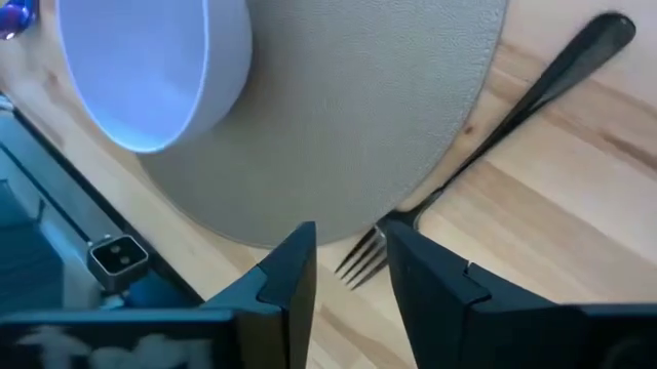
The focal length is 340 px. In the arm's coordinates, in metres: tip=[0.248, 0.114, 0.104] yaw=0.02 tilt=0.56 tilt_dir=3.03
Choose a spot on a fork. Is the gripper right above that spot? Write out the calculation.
Fork: at (528, 105)
Going straight down, the gripper lands at: (442, 166)
Error right in the image ≈ 0.040 m
Error up in the image ≈ 0.037 m
Image right, in the arm's axes = (cos(yaw), sin(yaw)) = (cos(0.02), sin(0.02)) = (1.000, 0.020)
Image up, in the arm's axes = (-sin(yaw), cos(yaw)) = (-0.020, 1.000)
Move = error right × image right + error up × image up = 0.040 × (1.000, 0.020) + 0.037 × (-0.020, 1.000) = (0.039, 0.038) m
New position = tip + move = (0.248, 0.114) + (0.039, 0.038) = (0.287, 0.152) m
Distance to move = √(0.039² + 0.038²) = 0.054 m
Lined up (within 0.02 m)? 0.054 ≥ 0.02, so no
